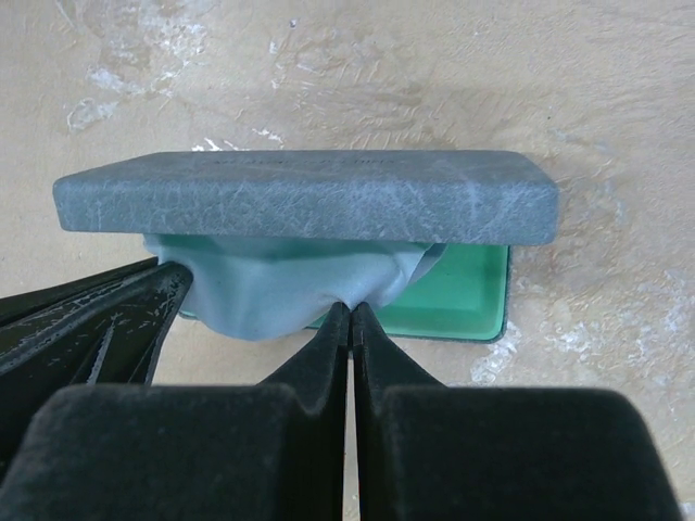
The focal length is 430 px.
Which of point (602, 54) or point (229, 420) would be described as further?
point (602, 54)

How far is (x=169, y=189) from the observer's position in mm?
128

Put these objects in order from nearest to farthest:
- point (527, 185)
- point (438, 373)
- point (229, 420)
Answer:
point (229, 420) → point (527, 185) → point (438, 373)

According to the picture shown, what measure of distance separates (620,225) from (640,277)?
25mm

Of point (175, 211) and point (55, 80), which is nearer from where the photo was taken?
point (175, 211)

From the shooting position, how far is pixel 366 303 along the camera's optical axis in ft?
0.473

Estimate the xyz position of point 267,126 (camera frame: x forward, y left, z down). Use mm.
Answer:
(205, 42, -67)

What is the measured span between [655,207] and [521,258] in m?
0.058

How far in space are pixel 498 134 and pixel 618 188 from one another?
0.183ft

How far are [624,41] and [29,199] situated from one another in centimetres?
30.5

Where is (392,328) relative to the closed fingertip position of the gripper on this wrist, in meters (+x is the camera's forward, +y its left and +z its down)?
(0.057, -0.019, 0.014)

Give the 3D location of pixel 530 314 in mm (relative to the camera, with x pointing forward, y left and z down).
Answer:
(198, -82, 22)

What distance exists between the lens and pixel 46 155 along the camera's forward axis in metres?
0.231

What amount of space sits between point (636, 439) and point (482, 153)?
0.144 meters

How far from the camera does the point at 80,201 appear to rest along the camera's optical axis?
0.135 meters

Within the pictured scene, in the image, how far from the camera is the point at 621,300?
18.9cm

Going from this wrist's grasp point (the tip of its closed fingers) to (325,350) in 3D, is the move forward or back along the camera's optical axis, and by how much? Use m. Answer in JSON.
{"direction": "back", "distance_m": 0.049}

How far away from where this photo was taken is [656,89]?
17.1 centimetres

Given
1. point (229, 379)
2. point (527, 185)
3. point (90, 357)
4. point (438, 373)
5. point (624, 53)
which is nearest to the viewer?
point (527, 185)

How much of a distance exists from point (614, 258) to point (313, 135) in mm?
147

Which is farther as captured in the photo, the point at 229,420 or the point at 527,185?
the point at 527,185

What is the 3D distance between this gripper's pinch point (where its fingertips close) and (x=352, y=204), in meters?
0.045

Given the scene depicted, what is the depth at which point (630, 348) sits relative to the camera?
193 millimetres

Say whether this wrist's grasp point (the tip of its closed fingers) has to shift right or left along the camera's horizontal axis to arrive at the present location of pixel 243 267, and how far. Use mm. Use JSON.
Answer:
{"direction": "left", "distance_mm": 41}

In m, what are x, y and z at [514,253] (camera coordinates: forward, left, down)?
(0.194, -0.073, -0.006)

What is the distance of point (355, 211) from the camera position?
0.394 ft

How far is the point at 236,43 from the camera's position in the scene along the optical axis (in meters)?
0.200
